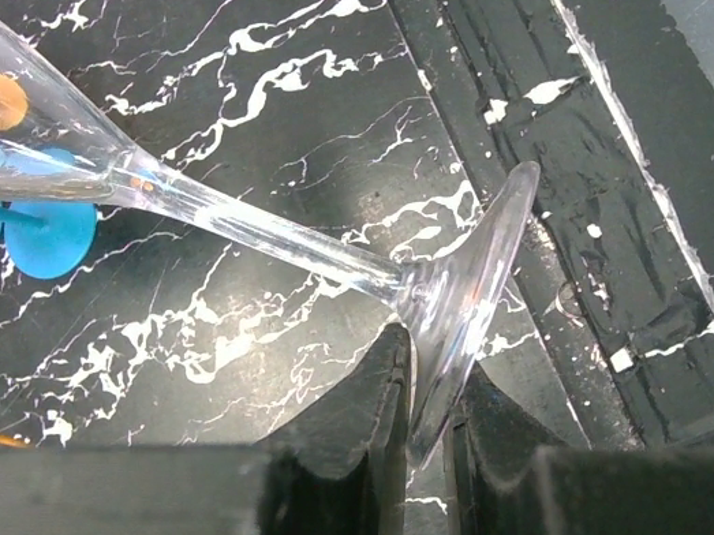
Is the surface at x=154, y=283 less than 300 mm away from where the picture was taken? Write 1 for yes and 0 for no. 0
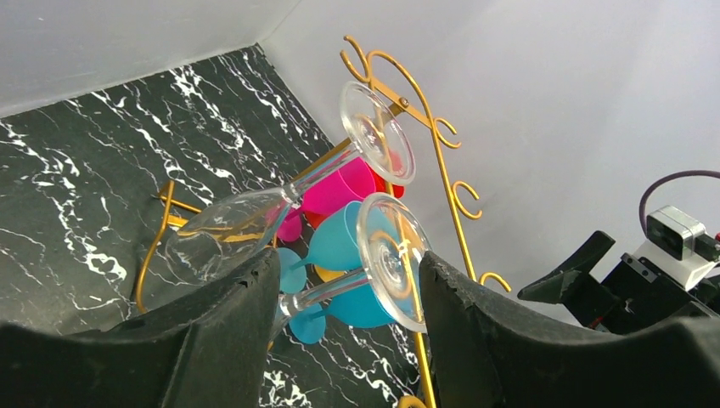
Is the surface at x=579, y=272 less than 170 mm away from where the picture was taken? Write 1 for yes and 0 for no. 0
